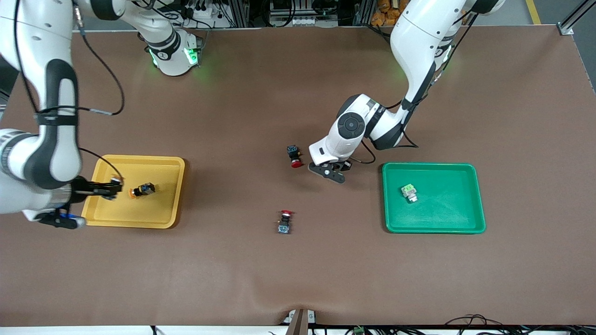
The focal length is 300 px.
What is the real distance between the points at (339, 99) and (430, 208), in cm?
53.9
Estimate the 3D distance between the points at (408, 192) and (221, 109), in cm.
78.4
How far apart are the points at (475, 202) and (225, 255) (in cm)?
88.8
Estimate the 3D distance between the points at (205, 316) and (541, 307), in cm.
105.6
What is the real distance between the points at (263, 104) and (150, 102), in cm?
46.0
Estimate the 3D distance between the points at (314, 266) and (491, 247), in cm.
59.8
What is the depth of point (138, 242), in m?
1.047
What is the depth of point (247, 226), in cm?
105.9
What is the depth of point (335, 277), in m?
0.995
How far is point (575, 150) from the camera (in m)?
1.138
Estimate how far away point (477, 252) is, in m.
1.015
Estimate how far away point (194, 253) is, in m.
1.031
